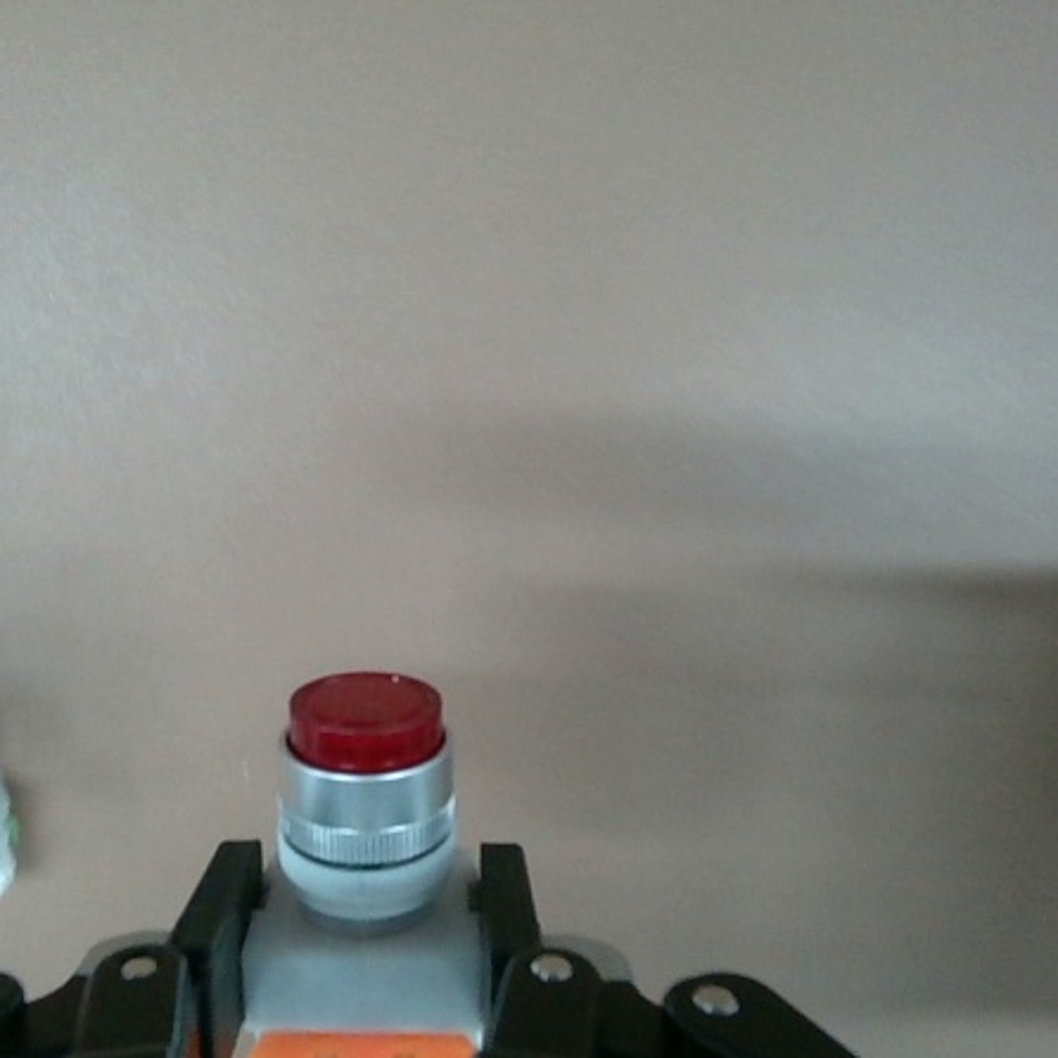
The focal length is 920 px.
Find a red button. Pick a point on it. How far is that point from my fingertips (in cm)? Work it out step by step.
Where the fingertips would meet: pixel (367, 927), depth ≈ 16.4 cm
Red button: pixel (357, 722), depth ≈ 13.4 cm
Forward = object depth - fingertip depth = 13.4 - 16.4 = -3.0 cm
Right of the fingertips ≈ 0.0 cm
Down from the fingertips ≈ -4.1 cm
Distance = √(forward² + right² + down²) = √((-3.0)² + 0.0² + (-4.1)²) = 5.1 cm
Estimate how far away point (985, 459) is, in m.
0.305
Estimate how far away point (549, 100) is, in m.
0.278
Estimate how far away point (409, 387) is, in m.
0.293
